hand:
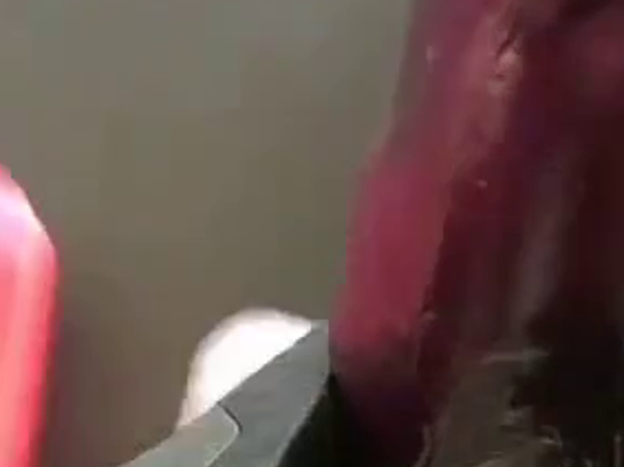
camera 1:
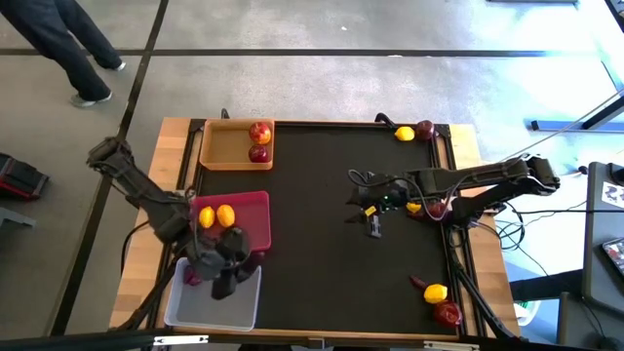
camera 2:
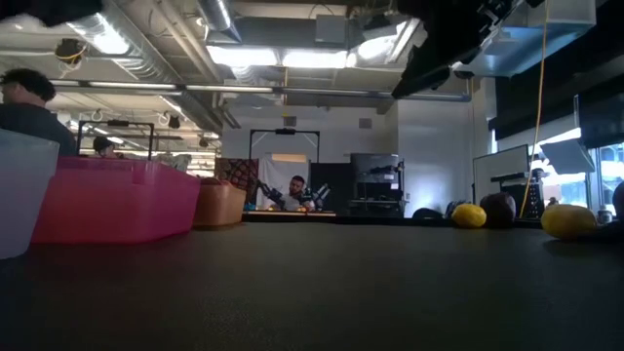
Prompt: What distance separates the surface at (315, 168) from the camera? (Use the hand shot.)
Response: 29.6 centimeters

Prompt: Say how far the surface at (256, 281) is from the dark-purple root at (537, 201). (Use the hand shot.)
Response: 22.2 centimeters

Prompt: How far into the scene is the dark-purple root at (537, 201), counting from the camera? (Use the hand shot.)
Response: 6.5 centimeters

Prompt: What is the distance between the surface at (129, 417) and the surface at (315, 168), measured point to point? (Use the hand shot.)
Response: 11.9 centimeters

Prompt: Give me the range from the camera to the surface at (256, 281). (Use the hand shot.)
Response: 28.2 centimeters

